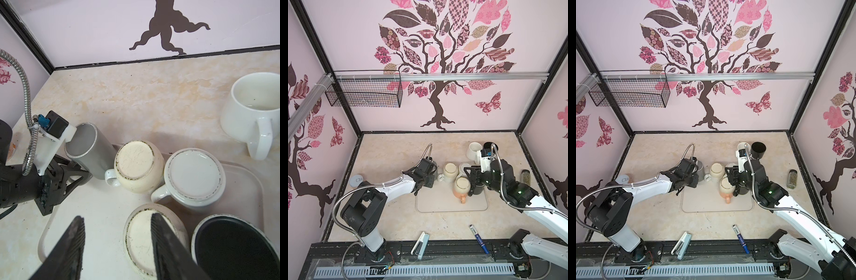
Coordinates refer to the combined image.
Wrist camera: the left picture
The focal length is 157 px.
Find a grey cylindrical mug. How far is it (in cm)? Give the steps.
Position in the image: (91, 150)
Edges: (80, 165), (104, 135)
Span in the image = sqrt((104 - 80)^2 + (165 - 135)^2) = 38 px
True span ≈ 7.1 cm
Depth = focal length * true span / span in the image = 157 * 7.1 / 38 = 29.3 cm
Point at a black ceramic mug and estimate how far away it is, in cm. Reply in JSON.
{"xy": [236, 249], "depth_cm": 16.3}
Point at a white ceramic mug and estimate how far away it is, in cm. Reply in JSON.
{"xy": [193, 174], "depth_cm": 22.8}
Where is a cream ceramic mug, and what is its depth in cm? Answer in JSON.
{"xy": [135, 164], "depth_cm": 25.9}
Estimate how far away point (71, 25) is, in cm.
60.2
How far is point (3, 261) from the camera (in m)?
0.361
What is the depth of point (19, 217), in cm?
40.9
